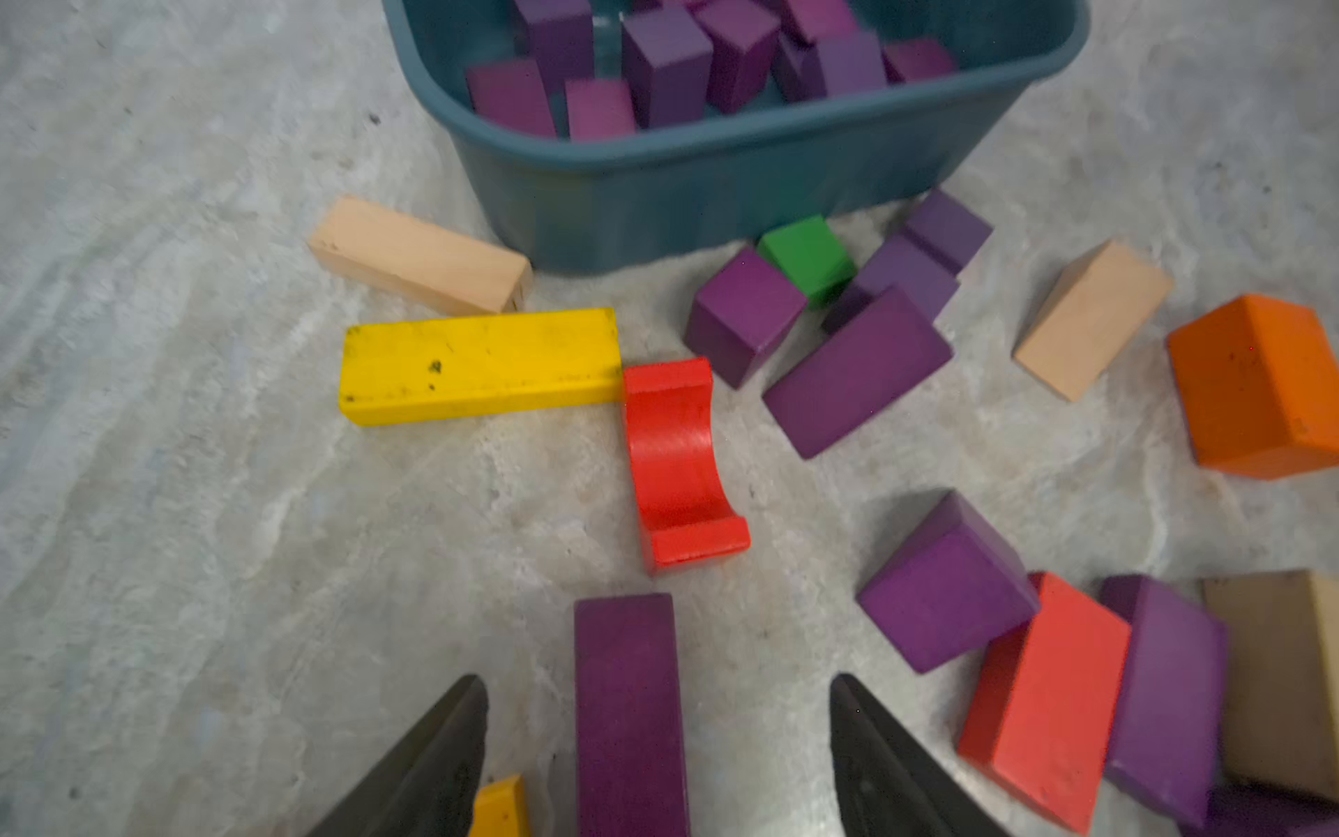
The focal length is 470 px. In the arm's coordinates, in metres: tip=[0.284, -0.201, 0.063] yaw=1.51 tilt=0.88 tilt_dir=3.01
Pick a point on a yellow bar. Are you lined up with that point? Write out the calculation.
Yellow bar: pixel (478, 367)
Going straight down, the gripper lands at: (650, 678)
Gap right in the picture ≈ -0.056 m
Gap up in the picture ≈ 0.086 m
Picture right, in the arm's axes = (cos(yaw), sin(yaw)) = (cos(1.51), sin(1.51)) = (0.061, 0.998)
Picture up, in the arm's axes = (-sin(yaw), cos(yaw)) = (-0.998, 0.061)
Move = gap right × picture right + gap up × picture up = -0.056 × (0.061, 0.998) + 0.086 × (-0.998, 0.061) = (-0.089, -0.051) m
Target = tip + move = (0.284, -0.201) + (-0.089, -0.051) = (0.195, -0.252) m
Length of the move = √((-0.089)² + (-0.051)²) = 0.103 m
Lined up (within 0.02 m)? 0.103 ≥ 0.02, so no
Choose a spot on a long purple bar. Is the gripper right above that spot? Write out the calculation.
Long purple bar: pixel (628, 724)
Going straight down, the gripper lands at: (650, 678)
Gap right in the picture ≈ -0.005 m
Gap up in the picture ≈ -0.010 m
Picture right, in the arm's axes = (cos(yaw), sin(yaw)) = (cos(1.51), sin(1.51)) = (0.061, 0.998)
Picture up, in the arm's axes = (-sin(yaw), cos(yaw)) = (-0.998, 0.061)
Move = gap right × picture right + gap up × picture up = -0.005 × (0.061, 0.998) + (-0.010) × (-0.998, 0.061) = (0.010, -0.006) m
Target = tip + move = (0.284, -0.201) + (0.010, -0.006) = (0.294, -0.207) m
Length of the move = √(0.010² + (-0.006)²) = 0.012 m
Lined up (within 0.02 m)? 0.012 < 0.02, so yes
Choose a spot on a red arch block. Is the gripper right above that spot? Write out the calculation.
Red arch block: pixel (677, 464)
Going straight down, the gripper lands at: (650, 678)
Gap right in the picture ≈ 0.009 m
Gap up in the picture ≈ 0.057 m
Picture right, in the arm's axes = (cos(yaw), sin(yaw)) = (cos(1.51), sin(1.51)) = (0.061, 0.998)
Picture up, in the arm's axes = (-sin(yaw), cos(yaw)) = (-0.998, 0.061)
Move = gap right × picture right + gap up × picture up = 0.009 × (0.061, 0.998) + 0.057 × (-0.998, 0.061) = (-0.056, 0.012) m
Target = tip + move = (0.284, -0.201) + (-0.056, 0.012) = (0.228, -0.189) m
Length of the move = √((-0.056)² + 0.012²) = 0.057 m
Lined up (within 0.02 m)? 0.057 ≥ 0.02, so no
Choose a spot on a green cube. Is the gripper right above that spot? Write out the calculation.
Green cube: pixel (807, 257)
Going straight down, the gripper lands at: (650, 678)
Gap right in the picture ≈ 0.061 m
Gap up in the picture ≈ 0.137 m
Picture right, in the arm's axes = (cos(yaw), sin(yaw)) = (cos(1.51), sin(1.51)) = (0.061, 0.998)
Picture up, in the arm's axes = (-sin(yaw), cos(yaw)) = (-0.998, 0.061)
Move = gap right × picture right + gap up × picture up = 0.061 × (0.061, 0.998) + 0.137 × (-0.998, 0.061) = (-0.133, 0.069) m
Target = tip + move = (0.284, -0.201) + (-0.133, 0.069) = (0.151, -0.132) m
Length of the move = √((-0.133)² + 0.069²) = 0.150 m
Lined up (within 0.02 m)? 0.150 ≥ 0.02, so no
